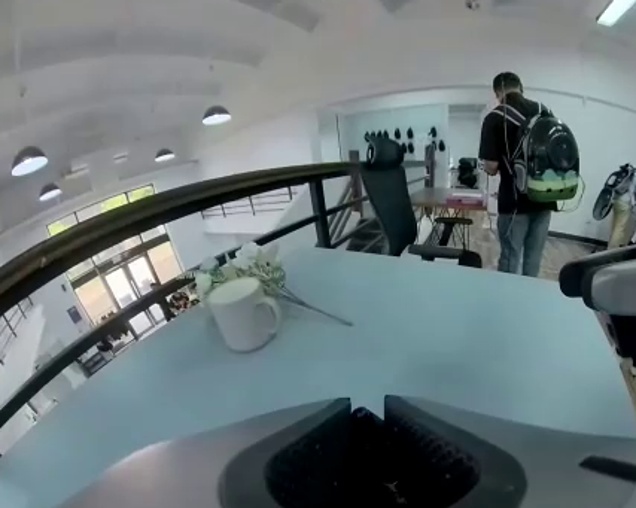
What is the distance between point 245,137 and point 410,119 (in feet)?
13.317

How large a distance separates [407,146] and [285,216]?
3901mm

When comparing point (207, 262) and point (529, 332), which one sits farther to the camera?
point (207, 262)

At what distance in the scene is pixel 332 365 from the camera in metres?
0.291

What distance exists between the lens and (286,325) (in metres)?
0.395

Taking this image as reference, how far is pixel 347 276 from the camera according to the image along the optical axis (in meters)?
0.540

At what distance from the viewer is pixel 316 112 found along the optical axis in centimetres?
460.0

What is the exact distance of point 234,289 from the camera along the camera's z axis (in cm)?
34.4

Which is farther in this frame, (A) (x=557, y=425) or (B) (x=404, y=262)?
(B) (x=404, y=262)

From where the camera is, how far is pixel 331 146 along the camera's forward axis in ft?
18.226

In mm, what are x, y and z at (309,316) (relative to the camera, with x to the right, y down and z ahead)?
(-19, 114, 409)

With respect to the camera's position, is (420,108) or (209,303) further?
(420,108)

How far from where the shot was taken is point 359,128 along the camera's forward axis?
5.668 meters

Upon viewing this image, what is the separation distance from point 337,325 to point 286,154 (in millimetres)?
5460

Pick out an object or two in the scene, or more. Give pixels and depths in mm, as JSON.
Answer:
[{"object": "mug", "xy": [245, 313], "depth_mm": 324}]

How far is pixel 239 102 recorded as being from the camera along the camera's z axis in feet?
17.260

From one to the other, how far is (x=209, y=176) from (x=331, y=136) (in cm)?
378.3

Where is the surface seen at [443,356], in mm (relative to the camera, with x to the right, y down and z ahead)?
(171, 142, 259)
